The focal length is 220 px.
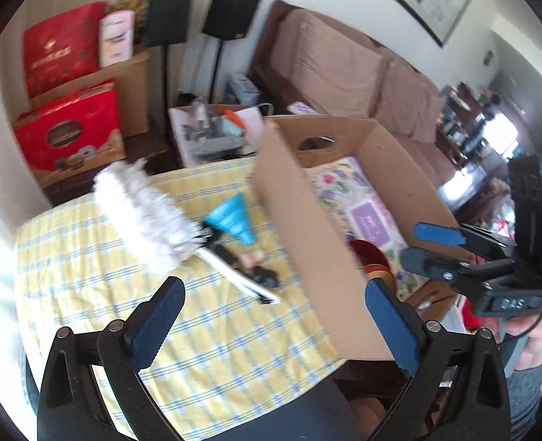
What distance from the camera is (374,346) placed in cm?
19.2

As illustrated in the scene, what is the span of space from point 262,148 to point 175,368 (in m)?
0.324

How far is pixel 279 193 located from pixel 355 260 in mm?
145

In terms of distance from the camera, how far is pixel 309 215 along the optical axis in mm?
247

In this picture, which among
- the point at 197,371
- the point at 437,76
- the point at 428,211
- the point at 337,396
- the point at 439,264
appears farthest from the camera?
the point at 437,76

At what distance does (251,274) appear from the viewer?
0.297 metres

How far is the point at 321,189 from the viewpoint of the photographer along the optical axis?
408mm

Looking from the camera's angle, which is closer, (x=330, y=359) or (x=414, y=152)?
(x=330, y=359)

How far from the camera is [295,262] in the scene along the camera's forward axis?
12.42 inches

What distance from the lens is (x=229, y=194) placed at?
1.198 ft

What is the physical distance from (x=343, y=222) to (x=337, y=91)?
2.431 feet

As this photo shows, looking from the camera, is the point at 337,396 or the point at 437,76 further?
the point at 437,76

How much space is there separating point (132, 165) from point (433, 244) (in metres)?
0.534

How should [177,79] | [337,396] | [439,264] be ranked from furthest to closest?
[177,79]
[337,396]
[439,264]

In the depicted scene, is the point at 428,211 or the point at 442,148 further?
the point at 442,148

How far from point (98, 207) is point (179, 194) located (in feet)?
0.471

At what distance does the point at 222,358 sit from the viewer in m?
0.232

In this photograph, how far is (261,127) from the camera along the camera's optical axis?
0.767 meters

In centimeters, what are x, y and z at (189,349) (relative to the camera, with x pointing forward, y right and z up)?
(22.6, -10.1, -16.0)

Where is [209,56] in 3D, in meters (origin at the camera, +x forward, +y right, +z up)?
(0.741, -0.273, 0.714)

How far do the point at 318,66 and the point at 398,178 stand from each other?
653mm

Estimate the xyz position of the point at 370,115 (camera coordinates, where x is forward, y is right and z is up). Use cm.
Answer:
(114.1, 60.7, 63.8)

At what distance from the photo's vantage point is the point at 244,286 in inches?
10.85
